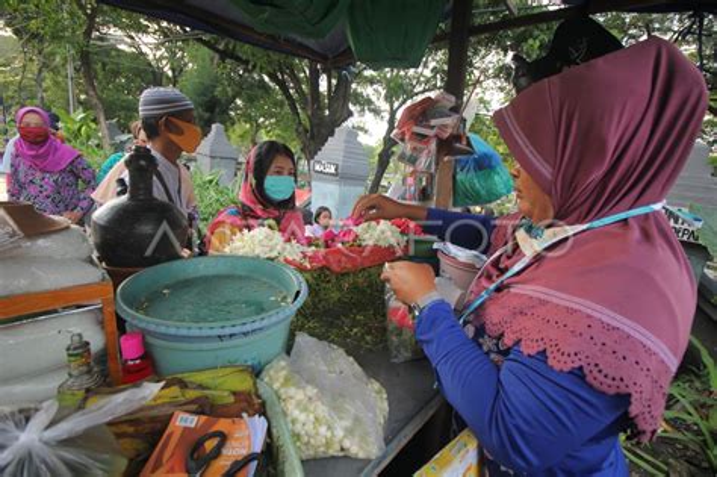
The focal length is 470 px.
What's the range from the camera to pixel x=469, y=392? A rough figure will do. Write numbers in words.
eight hundred forty-six millimetres
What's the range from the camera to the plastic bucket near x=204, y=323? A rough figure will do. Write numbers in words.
eight hundred seventy-five millimetres
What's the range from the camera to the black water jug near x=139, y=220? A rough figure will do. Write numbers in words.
one thousand seventy-eight millimetres
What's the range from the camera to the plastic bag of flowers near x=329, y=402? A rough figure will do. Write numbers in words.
nine hundred sixty-one millimetres
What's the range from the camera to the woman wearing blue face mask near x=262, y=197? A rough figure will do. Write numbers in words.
one thousand nine hundred seventy-seven millimetres
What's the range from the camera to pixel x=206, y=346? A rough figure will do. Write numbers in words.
eight hundred ninety-one millimetres
